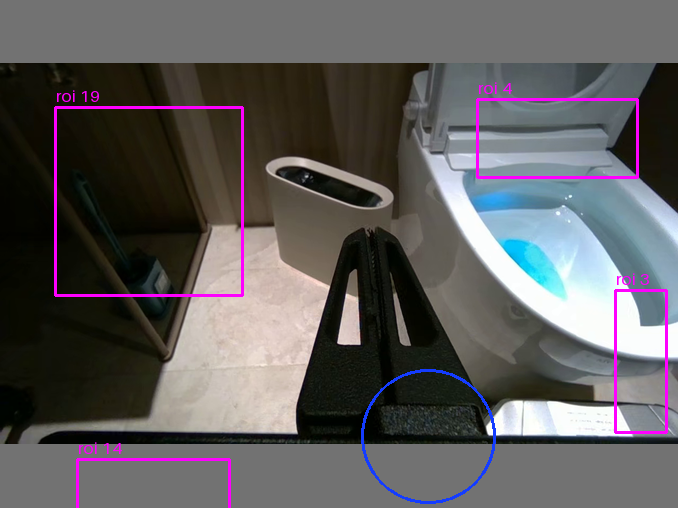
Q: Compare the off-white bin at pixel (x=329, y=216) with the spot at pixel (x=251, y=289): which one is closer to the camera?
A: The off-white bin at pixel (x=329, y=216).
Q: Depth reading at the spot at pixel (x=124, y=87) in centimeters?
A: 82.3 centimeters.
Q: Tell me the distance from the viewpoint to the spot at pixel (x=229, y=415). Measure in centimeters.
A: 74.2 centimeters.
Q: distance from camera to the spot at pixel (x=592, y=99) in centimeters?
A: 62.2 centimeters.
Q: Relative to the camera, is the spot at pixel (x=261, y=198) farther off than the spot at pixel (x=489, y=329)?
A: Yes.
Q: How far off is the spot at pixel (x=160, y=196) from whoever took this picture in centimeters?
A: 107.0 centimeters.
